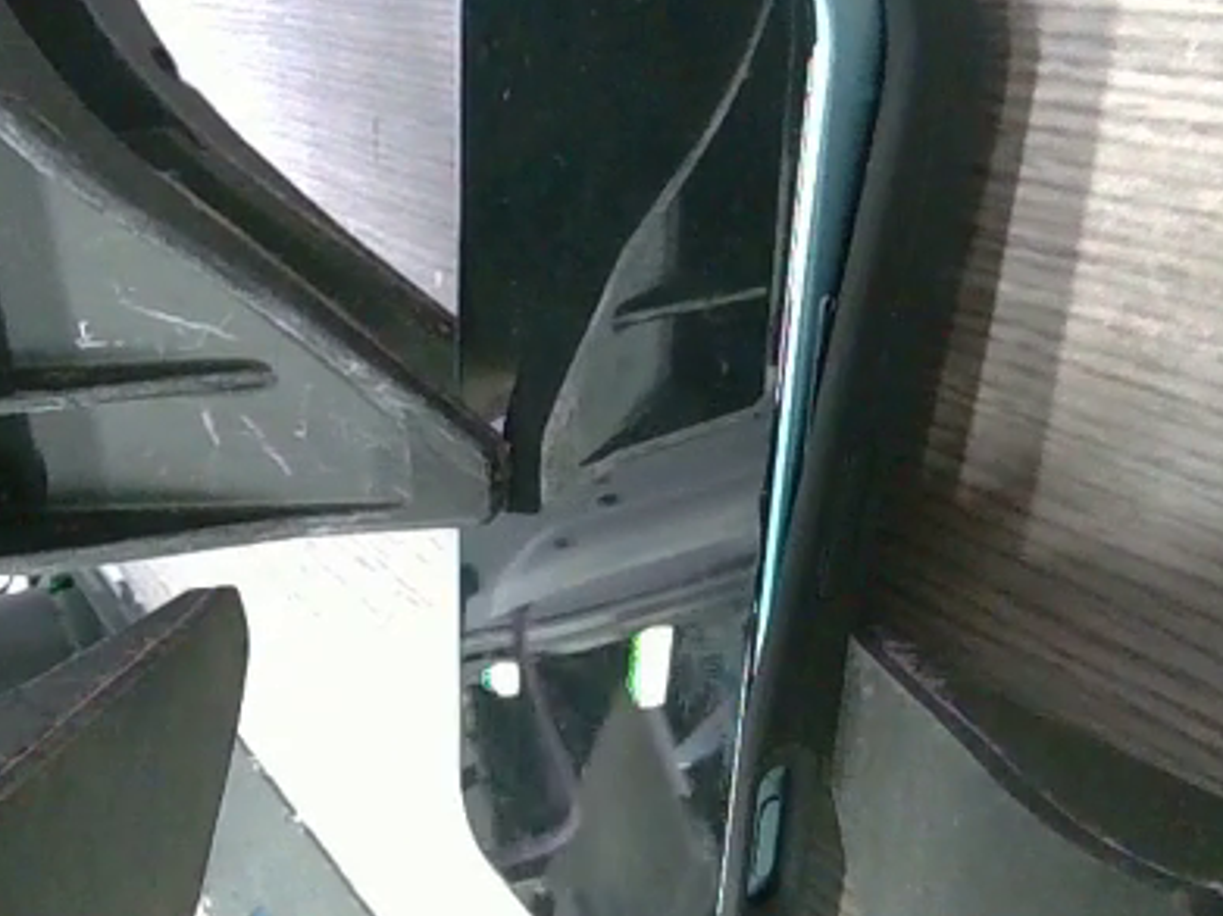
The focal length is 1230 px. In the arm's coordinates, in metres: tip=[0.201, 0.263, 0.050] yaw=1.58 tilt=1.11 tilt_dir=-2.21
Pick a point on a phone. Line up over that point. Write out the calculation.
Phone: at (683, 198)
Where the gripper would land: (601, 614)
Offset right in the picture ~ 0.013 m
Offset up in the picture ~ 0.053 m
Picture right, in the arm's axes = (cos(yaw), sin(yaw)) = (cos(1.58), sin(1.58)) = (-0.009, 1.000)
Picture up, in the arm's axes = (-sin(yaw), cos(yaw)) = (-1.000, -0.009)
Move = offset right * picture right + offset up * picture up = 0.013 * (-0.009, 1.000) + 0.053 * (-1.000, -0.009) = (-0.053, 0.013) m
Goal = tip + move = (0.201, 0.263) + (-0.053, 0.013) = (0.148, 0.276) m
Distance to move = sqrt((-0.053)**2 + 0.013**2) = 0.055 m
Already lined up (within 0.02 m)? 0.055 >= 0.02, so no
